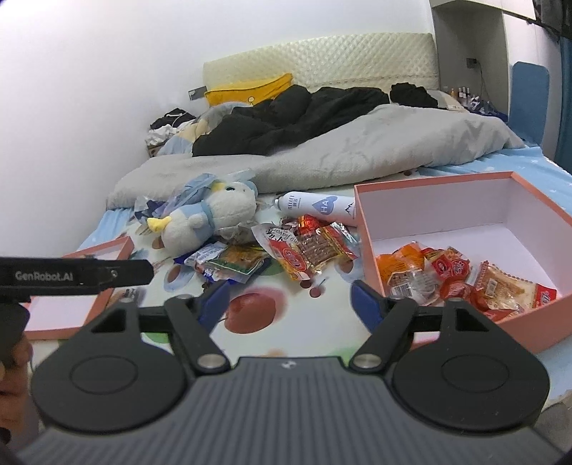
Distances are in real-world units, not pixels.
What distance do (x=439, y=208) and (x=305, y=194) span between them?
281 millimetres

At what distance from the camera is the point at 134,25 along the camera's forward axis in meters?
1.384

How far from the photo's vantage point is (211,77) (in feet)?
5.995

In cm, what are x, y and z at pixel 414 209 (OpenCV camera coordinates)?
(22.4, -2.1, 44.2)

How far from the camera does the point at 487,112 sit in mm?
1428

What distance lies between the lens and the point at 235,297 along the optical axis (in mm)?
425

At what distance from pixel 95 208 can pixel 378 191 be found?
1.527 m

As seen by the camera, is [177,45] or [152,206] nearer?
[152,206]

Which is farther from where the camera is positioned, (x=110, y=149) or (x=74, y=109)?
(x=110, y=149)

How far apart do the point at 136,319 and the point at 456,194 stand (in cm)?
50.3

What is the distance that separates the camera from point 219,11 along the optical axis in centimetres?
155.4

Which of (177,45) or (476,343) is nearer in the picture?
(476,343)

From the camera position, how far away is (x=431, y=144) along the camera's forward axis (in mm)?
628

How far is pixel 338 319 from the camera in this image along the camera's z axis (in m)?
0.353

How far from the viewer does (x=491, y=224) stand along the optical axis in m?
0.434

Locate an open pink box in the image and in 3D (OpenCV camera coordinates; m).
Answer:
(447, 186), at (0.282, -0.062, 0.413)

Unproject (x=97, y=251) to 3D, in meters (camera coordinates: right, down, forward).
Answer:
(-0.548, 0.085, 0.604)

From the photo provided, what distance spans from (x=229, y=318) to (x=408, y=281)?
27.2 centimetres
